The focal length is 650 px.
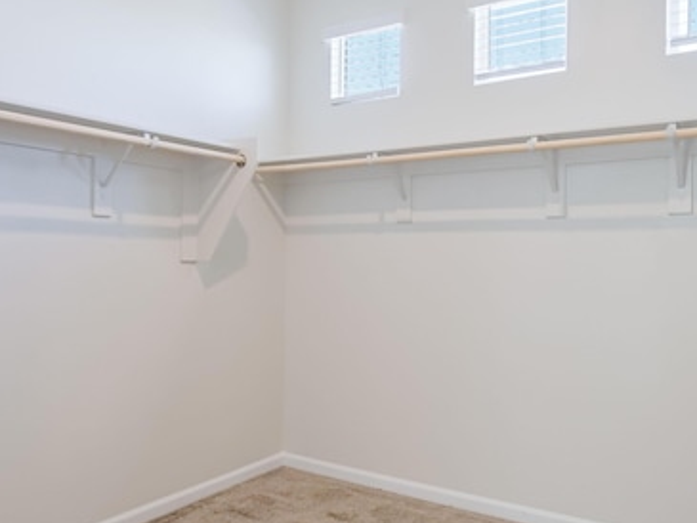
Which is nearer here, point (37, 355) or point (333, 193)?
point (37, 355)

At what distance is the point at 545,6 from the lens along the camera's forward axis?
116 inches

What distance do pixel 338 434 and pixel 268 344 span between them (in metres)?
0.63

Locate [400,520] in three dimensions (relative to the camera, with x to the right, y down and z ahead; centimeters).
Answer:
(24, 118, 298)

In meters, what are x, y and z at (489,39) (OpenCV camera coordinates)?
(0.68, -1.07, 3.12)

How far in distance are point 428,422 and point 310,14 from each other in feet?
7.70

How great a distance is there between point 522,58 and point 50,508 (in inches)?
110

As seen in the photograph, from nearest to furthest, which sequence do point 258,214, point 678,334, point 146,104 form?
1. point 678,334
2. point 146,104
3. point 258,214

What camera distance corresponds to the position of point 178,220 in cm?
318

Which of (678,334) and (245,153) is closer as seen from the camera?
(678,334)

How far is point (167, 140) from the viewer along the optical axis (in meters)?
2.88

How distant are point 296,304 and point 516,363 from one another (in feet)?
4.36

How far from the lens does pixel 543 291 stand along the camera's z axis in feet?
9.52

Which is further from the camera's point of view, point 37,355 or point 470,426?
point 470,426

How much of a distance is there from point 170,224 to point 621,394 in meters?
2.17

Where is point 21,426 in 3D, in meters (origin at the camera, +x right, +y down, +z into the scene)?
(-1.24, 0.63, 2.57)

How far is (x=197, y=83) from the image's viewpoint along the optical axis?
3.28 m

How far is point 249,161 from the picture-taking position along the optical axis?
10.2 feet

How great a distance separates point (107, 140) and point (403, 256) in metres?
1.48

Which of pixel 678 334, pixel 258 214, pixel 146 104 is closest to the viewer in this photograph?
pixel 678 334

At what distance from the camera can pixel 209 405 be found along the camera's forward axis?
10.9 ft

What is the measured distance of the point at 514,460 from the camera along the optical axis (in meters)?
2.99

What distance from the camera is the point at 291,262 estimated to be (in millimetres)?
3762
